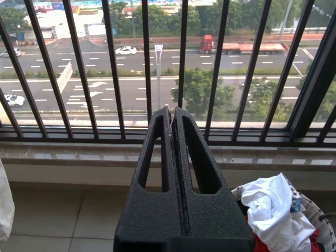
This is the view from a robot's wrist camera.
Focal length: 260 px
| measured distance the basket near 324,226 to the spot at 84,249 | 95.3 centimetres |
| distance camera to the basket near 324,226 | 92.9 centimetres |
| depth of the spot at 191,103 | 116.5 centimetres |
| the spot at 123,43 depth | 96.3 centimetres |
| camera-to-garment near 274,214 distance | 83.5 centimetres |
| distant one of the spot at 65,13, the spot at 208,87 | The spot at 208,87 |
